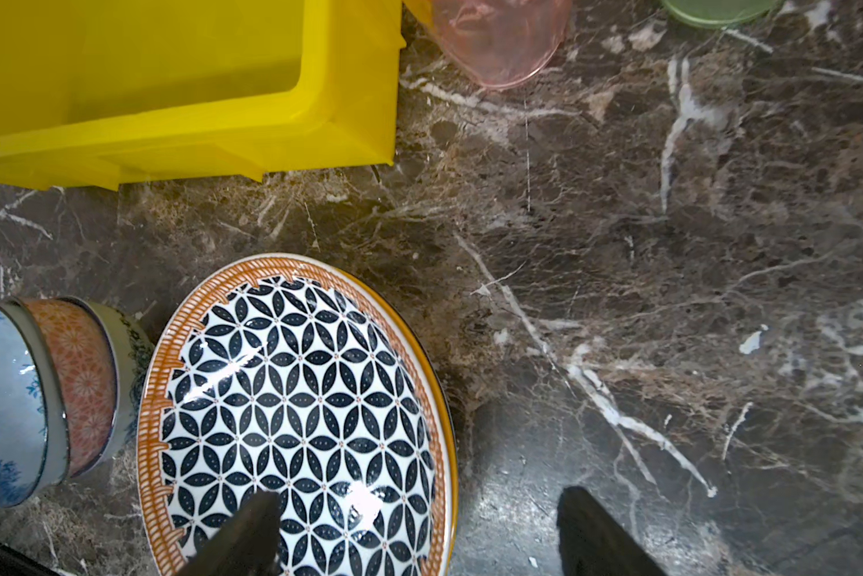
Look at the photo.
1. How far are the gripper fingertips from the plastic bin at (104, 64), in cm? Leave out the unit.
43
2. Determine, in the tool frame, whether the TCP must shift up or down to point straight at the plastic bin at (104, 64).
up
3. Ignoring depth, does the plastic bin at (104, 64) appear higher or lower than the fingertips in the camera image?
higher
